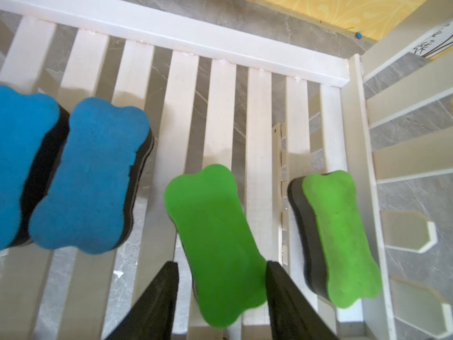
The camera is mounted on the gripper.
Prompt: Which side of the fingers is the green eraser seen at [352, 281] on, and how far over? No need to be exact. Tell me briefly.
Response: From here, 7 centimetres right.

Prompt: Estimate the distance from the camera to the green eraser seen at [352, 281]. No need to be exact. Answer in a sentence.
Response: It's 11 centimetres away.

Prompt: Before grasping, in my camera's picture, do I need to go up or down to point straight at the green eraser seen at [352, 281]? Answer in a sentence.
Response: It has to go down to point at the green eraser seen at [352, 281].

